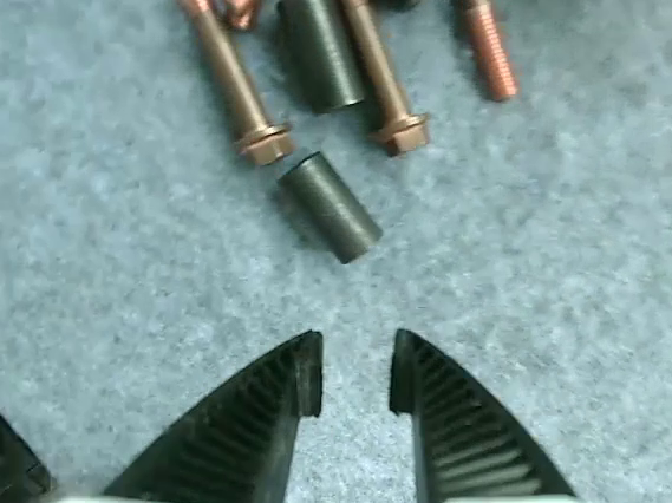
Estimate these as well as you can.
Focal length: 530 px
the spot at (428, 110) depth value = 17.3 cm.
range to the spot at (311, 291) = 18.6 cm.
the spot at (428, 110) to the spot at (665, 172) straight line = 8.5 cm.
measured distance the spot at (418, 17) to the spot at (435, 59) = 1.4 cm.
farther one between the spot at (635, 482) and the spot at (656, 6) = The spot at (635, 482).
